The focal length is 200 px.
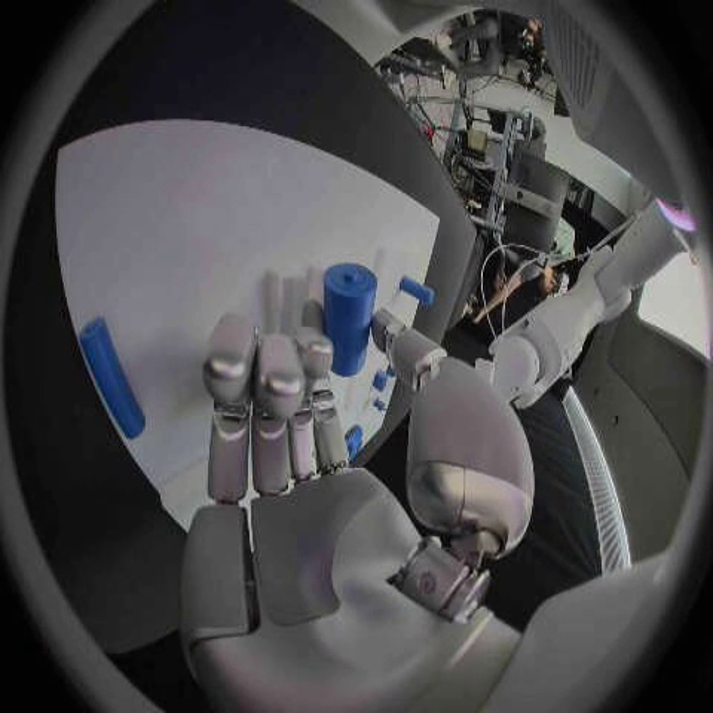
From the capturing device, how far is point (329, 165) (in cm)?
10.2

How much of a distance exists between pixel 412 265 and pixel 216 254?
222 mm

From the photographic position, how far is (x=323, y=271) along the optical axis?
0.136 metres

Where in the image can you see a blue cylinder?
(351, 315)

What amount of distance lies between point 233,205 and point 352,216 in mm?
86

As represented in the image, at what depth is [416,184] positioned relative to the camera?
0.181 m

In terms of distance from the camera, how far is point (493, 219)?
2.922 feet

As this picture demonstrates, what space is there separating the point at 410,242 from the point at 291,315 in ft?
0.532

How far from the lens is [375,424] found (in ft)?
1.315

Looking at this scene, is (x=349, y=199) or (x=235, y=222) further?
(x=349, y=199)

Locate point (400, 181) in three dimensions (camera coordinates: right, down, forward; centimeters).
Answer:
(4.7, -13.3, 16.0)

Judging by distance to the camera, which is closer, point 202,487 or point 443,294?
point 202,487

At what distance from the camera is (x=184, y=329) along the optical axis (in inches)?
3.19

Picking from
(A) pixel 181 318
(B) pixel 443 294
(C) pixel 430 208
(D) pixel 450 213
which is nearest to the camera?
(A) pixel 181 318

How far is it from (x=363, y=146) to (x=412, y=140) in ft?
0.247

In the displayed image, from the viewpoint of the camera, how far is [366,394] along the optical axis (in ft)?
0.958

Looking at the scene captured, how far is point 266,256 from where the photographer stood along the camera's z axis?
0.331 feet

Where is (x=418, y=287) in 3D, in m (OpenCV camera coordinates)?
(0.075, -0.061, 0.212)
